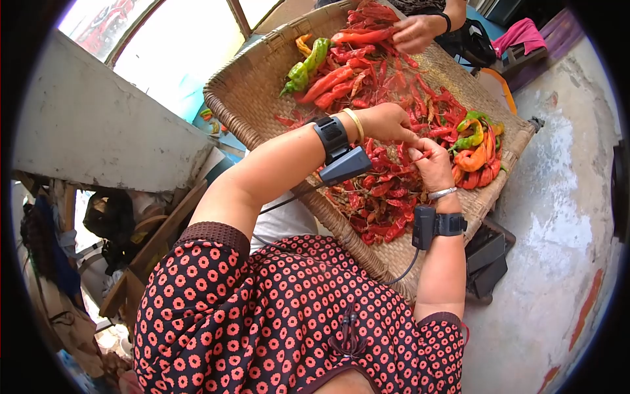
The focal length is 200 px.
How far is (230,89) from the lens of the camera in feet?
1.047

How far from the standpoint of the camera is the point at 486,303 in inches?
16.20

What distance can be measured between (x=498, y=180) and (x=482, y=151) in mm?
83

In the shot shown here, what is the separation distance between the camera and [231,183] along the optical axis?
225 millimetres

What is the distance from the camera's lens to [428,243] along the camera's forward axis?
286 mm

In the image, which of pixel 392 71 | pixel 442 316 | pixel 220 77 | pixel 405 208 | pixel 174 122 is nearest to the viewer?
pixel 442 316

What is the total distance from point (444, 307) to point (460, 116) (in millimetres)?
380

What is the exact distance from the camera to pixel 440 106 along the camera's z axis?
410 mm

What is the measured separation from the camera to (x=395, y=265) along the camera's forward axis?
1.217ft

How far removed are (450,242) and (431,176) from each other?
109 millimetres

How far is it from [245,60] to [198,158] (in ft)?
1.778

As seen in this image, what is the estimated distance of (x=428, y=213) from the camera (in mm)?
277

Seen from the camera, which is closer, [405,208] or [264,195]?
[264,195]

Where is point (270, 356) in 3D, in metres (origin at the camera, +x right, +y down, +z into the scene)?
(-0.043, 0.144, 0.129)

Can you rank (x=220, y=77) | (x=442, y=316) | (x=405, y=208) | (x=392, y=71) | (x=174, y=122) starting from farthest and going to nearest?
1. (x=174, y=122)
2. (x=392, y=71)
3. (x=405, y=208)
4. (x=220, y=77)
5. (x=442, y=316)

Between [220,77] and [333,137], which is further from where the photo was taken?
[220,77]

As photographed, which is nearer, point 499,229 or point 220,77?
point 220,77

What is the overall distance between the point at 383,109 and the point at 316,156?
125 millimetres

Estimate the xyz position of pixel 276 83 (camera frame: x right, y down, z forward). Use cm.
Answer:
(-9.2, -23.0, 38.0)

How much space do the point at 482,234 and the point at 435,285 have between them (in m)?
0.335

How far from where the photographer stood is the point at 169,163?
0.546 metres

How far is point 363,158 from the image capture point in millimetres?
260

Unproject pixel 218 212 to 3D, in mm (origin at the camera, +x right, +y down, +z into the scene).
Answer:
(-110, 23, 201)
